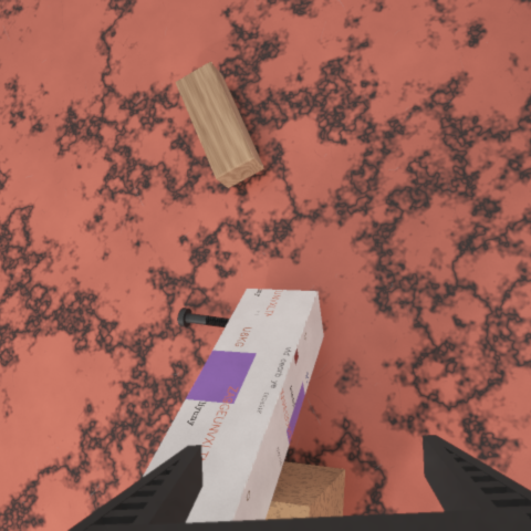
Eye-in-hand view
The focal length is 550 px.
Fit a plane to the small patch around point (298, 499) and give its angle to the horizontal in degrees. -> 89
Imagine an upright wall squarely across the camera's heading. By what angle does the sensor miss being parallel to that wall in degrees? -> 69
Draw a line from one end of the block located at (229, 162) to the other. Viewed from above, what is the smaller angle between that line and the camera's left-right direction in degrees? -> 66
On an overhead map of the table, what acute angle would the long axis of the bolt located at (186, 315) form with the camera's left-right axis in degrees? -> 9
